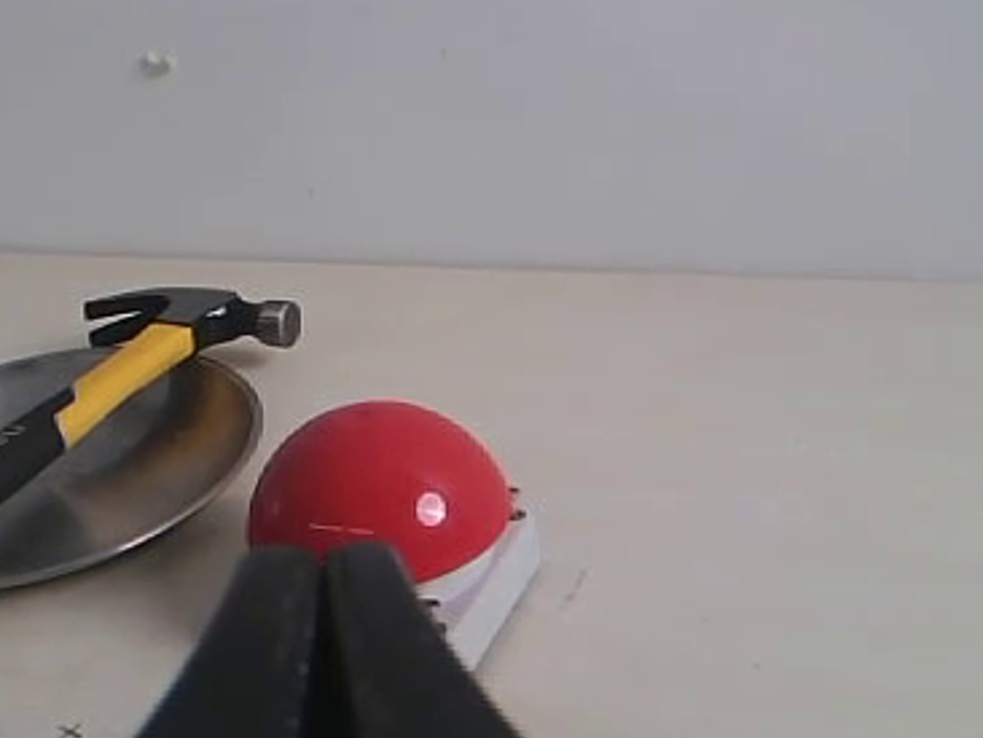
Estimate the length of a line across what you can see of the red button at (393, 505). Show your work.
Actual size: about 10.3 cm
Edges: (283, 442), (531, 583)
Size in pixels = sqrt((531 - 283)^2 + (583 - 442)^2) = 285 px
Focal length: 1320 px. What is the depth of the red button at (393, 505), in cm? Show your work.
Depth = focal length * actual size / size in pixels = 1320 * 10.3 / 285 = 47.7 cm
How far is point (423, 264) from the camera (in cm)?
77.6
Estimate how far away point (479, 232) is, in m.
0.751
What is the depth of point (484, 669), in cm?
44.8
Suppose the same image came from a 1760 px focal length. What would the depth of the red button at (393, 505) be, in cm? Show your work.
Depth = focal length * actual size / size in pixels = 1760 * 10.3 / 285 = 63.6 cm
